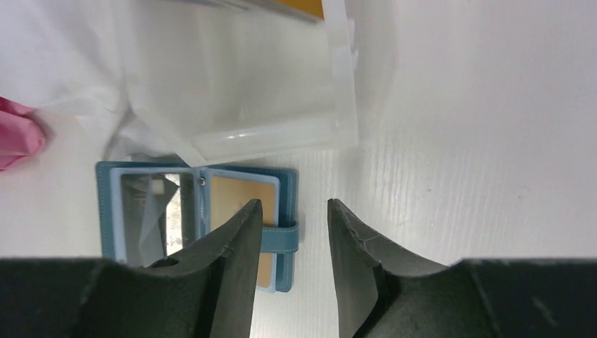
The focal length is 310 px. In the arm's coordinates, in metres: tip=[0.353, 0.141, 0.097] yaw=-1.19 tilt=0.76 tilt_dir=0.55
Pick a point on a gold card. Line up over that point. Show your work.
Gold card: pixel (235, 191)
Spot straight below the gripper: (313, 175)
Gap right in the image ≈ -0.060 m
Gap up in the image ≈ -0.013 m
Image right, in the arm's axes = (cos(yaw), sin(yaw)) = (cos(-1.19), sin(-1.19)) = (0.372, -0.928)
Image up, in the arm's axes = (-sin(yaw), cos(yaw)) = (0.928, 0.372)
Move = gap right × image right + gap up × image up = -0.060 × (0.372, -0.928) + (-0.013) × (0.928, 0.372) = (-0.034, 0.051) m
Goal = tip + move = (0.353, 0.141) + (-0.034, 0.051) = (0.319, 0.192) m
Distance to move = √((-0.034)² + 0.051²) = 0.061 m
Lined up to begin with (within 0.02 m)? 0.061 ≥ 0.02, so no
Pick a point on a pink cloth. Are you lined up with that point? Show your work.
Pink cloth: pixel (21, 134)
Spot straight below the gripper: (313, 175)
Gap right in the image ≈ -0.255 m
Gap up in the image ≈ 0.032 m
Image right, in the arm's axes = (cos(yaw), sin(yaw)) = (cos(-1.19), sin(-1.19)) = (0.372, -0.928)
Image up, in the arm's axes = (-sin(yaw), cos(yaw)) = (0.928, 0.372)
Move = gap right × image right + gap up × image up = -0.255 × (0.372, -0.928) + 0.032 × (0.928, 0.372) = (-0.065, 0.249) m
Goal = tip + move = (0.353, 0.141) + (-0.065, 0.249) = (0.288, 0.390) m
Distance to move = √((-0.065)² + 0.249²) = 0.257 m
Lined up (within 0.02 m)? 0.257 ≥ 0.02, so no
